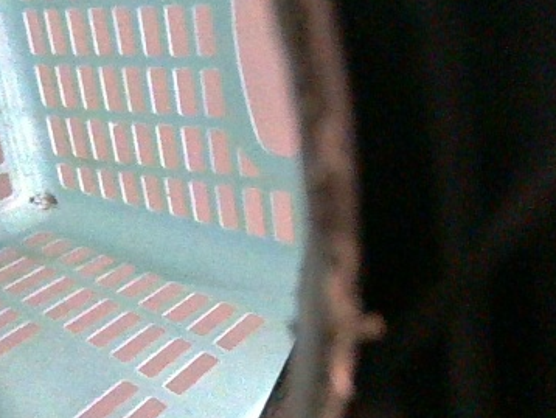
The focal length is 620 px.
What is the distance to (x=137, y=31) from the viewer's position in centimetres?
27.0

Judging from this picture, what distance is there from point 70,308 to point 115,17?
0.13 metres

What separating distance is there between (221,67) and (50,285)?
5.12 inches

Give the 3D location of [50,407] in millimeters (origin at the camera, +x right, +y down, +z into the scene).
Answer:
(-82, 72, 229)

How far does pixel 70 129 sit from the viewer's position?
0.31 m

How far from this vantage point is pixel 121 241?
312mm

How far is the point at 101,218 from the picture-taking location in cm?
32.2

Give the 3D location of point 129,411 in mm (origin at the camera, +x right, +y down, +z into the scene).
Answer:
(-53, 72, 225)

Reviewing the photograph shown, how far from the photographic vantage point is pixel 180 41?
0.857 feet

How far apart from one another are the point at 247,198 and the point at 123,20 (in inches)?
3.75

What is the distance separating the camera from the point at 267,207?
27.3 cm

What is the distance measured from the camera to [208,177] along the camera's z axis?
0.930ft

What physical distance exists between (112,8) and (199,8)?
4.6cm

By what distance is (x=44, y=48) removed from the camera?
29.8cm

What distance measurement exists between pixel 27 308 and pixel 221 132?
117 mm

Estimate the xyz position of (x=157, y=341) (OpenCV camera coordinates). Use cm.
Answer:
(-4.9, 5.3, 25.6)

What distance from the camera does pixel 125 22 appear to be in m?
0.27
